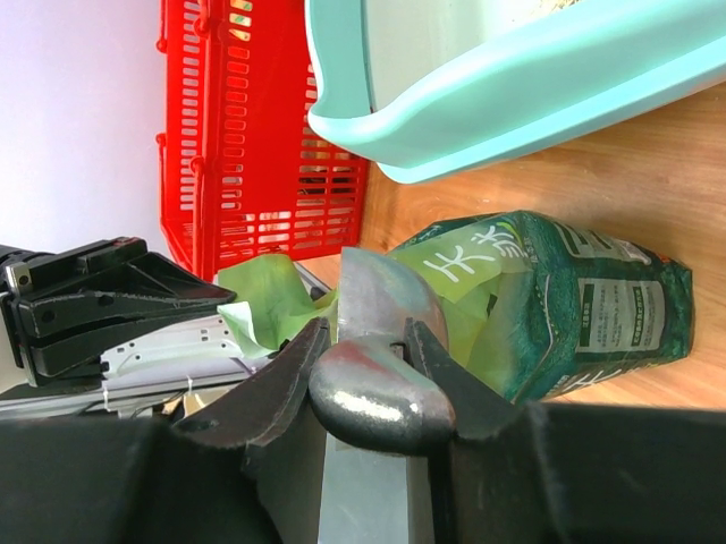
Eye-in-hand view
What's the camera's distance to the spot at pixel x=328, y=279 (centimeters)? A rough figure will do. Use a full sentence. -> The spot at pixel x=328, y=279 lies at roughly 80 centimeters from the camera.
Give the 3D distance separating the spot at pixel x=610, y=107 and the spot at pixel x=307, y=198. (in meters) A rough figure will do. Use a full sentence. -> The spot at pixel x=307, y=198 lies at a distance from the spot at pixel x=610, y=107 of about 0.43 meters.
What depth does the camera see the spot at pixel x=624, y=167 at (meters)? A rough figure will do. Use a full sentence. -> From the viewpoint of this photo, the spot at pixel x=624, y=167 is 0.36 meters away.
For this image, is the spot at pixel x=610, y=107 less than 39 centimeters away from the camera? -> yep
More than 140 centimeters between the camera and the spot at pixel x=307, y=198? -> nope
